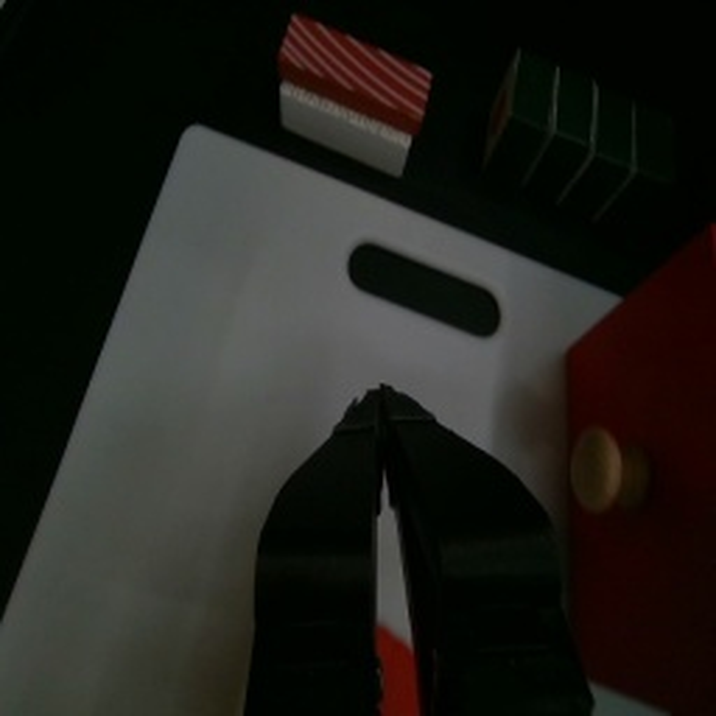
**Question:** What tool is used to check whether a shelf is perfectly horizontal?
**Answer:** A spirit level

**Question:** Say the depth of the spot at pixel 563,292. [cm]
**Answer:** 26.3 cm

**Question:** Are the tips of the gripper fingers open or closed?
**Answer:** The tips of the fingers are closed together.

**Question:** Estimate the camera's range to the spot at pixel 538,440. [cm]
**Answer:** 23.5 cm

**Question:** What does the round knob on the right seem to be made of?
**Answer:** Light-coloured wood

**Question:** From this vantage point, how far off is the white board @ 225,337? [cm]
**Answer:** 22.5 cm

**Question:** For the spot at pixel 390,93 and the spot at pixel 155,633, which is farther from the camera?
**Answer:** the spot at pixel 390,93

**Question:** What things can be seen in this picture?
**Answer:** A white cutting board, a red and white striped block, a dark green block with pale lines, a red box-like object with a round knob, a bit of something red between the gripper fingers, and the black gripper itself.

